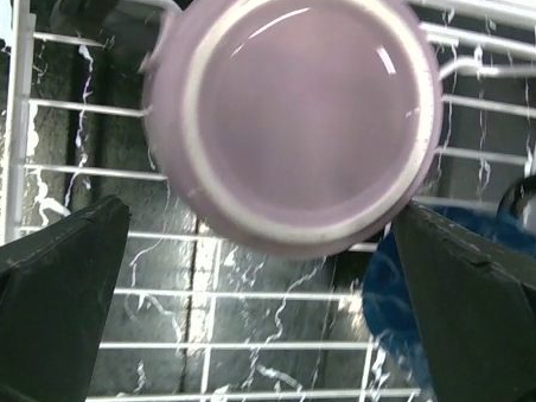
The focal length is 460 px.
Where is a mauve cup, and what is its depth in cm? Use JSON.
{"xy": [297, 117], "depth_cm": 12.1}
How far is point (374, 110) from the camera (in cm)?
12.7
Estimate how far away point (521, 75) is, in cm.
28.9
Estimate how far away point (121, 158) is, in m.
0.24
